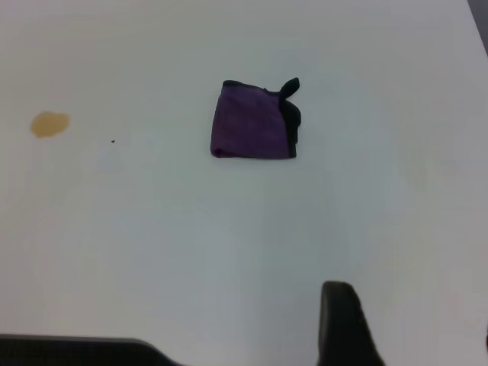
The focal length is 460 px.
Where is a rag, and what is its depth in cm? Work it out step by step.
Position in the image: (251, 123)
Opposite edges: (213, 118), (300, 118)
Apparent span = 300 - 213 = 87 px
Actual span ~ 11.6 cm
Depth = focal length * actual span / apparent span = 460 * 11.6 / 87 = 61.3 cm
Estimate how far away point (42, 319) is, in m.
0.479
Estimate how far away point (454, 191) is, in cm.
56.9
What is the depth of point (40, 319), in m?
0.479
